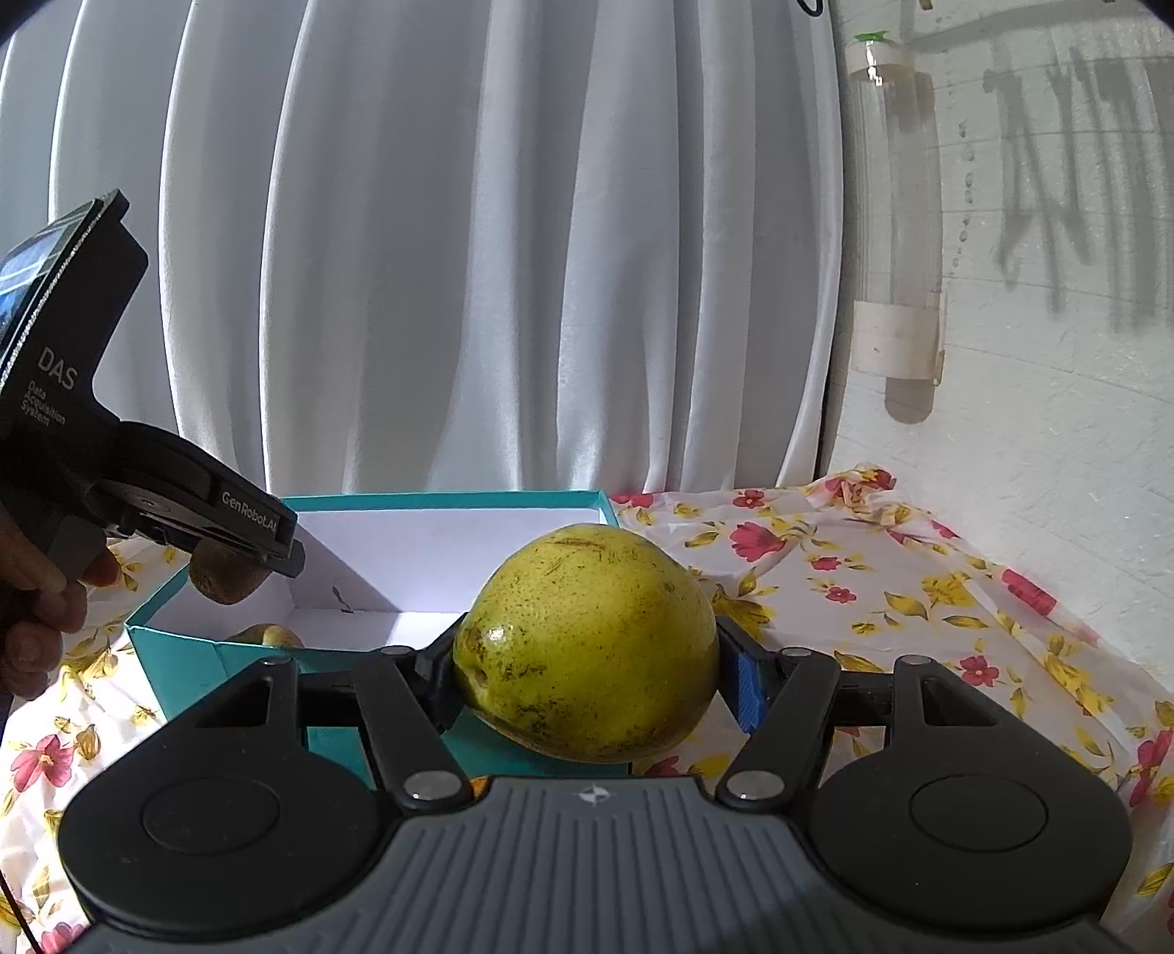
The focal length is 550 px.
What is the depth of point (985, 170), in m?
0.38
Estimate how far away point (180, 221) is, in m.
0.40
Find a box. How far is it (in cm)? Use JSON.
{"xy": [393, 564], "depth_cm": 42.9}
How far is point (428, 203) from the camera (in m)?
0.51
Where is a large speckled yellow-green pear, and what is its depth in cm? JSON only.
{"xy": [585, 650], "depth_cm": 9.4}
